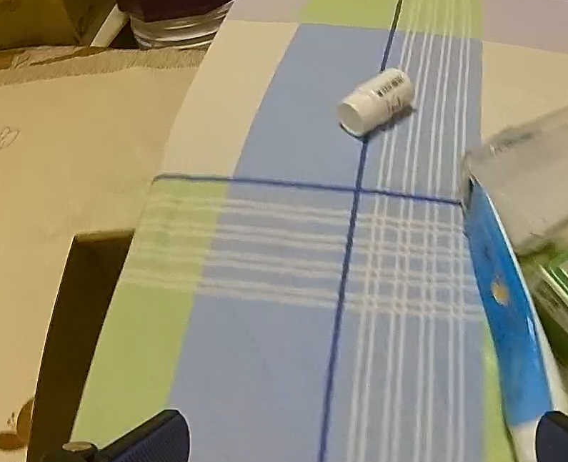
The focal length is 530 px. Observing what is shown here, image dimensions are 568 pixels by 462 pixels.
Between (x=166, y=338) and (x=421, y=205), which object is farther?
(x=421, y=205)

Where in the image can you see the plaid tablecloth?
[269,276]

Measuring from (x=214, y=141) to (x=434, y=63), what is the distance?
17.0 cm

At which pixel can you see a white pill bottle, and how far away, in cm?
(376, 100), 31.9 cm

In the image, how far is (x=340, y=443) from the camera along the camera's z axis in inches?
8.72

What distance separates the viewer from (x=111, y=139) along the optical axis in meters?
0.78

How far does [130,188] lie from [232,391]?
0.52 m

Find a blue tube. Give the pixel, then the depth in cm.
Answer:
(509, 319), 22.2 cm

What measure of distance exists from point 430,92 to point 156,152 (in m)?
0.48

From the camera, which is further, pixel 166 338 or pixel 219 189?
pixel 219 189

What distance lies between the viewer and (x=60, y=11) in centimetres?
93.4

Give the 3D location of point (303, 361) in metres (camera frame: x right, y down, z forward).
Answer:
(0.009, 0.062, 0.248)

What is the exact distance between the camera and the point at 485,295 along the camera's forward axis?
0.25m

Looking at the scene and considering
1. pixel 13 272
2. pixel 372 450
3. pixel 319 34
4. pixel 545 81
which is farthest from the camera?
pixel 13 272

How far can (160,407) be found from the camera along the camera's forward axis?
0.24m

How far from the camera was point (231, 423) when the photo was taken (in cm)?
23.3

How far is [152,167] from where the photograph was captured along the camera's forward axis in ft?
2.38

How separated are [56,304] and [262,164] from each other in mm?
251

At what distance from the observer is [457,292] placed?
0.26 metres

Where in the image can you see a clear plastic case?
(555, 167)

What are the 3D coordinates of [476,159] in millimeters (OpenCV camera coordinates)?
(98, -39, 261)
